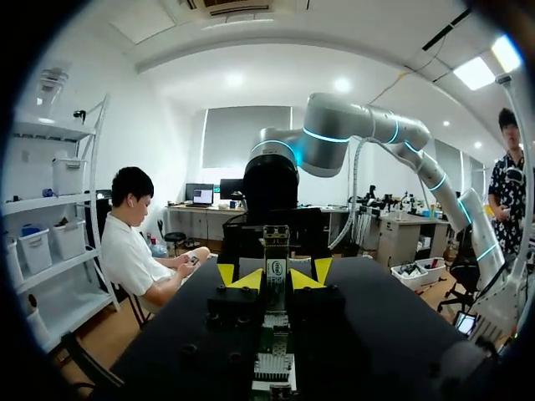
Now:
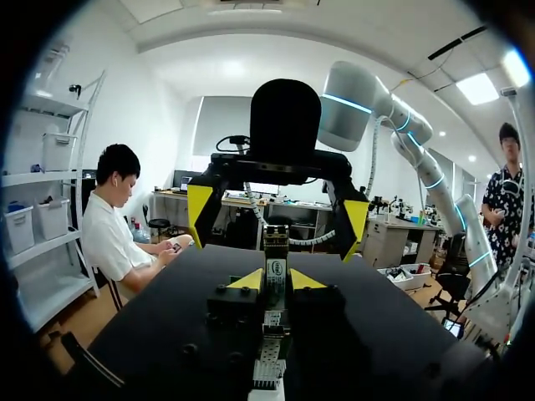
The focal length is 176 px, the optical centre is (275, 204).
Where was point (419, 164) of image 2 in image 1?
[419, 169]
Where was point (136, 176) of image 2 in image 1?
[150, 196]
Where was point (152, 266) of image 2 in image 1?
[172, 280]
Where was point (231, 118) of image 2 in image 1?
[237, 128]
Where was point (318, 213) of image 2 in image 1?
[330, 215]
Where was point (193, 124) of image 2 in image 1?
[200, 138]
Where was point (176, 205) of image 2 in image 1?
[191, 218]
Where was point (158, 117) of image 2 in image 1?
[165, 133]
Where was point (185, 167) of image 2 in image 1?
[196, 180]
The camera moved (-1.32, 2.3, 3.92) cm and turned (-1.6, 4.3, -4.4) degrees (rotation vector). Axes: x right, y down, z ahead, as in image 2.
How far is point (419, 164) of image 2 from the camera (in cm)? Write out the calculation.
In image 1: (419, 169)
Lens distortion: too large to triangulate
Estimated depth ~ 40.7 cm
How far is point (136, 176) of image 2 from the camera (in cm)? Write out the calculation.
In image 1: (150, 196)
Lens distortion: too large to triangulate
Estimated depth ~ 67.1 cm
